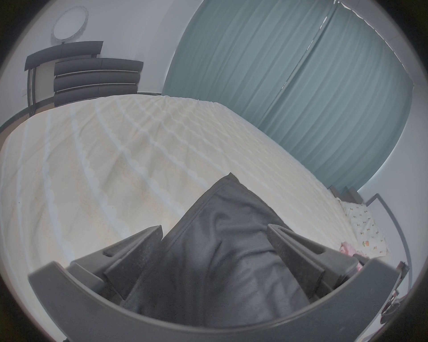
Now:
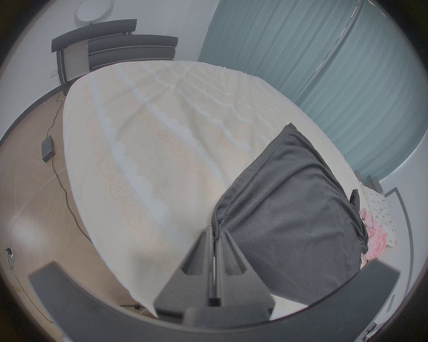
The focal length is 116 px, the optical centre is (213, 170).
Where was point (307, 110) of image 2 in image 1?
[272, 132]
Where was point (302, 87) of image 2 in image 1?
[266, 109]
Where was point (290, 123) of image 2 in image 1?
[229, 174]
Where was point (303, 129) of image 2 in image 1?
[258, 169]
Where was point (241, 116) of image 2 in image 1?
[107, 199]
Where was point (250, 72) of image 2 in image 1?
[213, 97]
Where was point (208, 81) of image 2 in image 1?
[111, 126]
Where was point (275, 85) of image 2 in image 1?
[238, 110]
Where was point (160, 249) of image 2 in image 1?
out of view
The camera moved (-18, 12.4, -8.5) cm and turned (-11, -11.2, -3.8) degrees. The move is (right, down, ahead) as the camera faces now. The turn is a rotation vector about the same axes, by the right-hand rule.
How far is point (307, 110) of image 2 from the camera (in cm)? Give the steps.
In image 1: (272, 132)
Lens distortion: too large to triangulate
Depth by eye: about 104.7 cm
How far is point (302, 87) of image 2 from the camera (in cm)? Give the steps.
In image 1: (266, 109)
Lens distortion: too large to triangulate
Depth by eye: about 92.9 cm
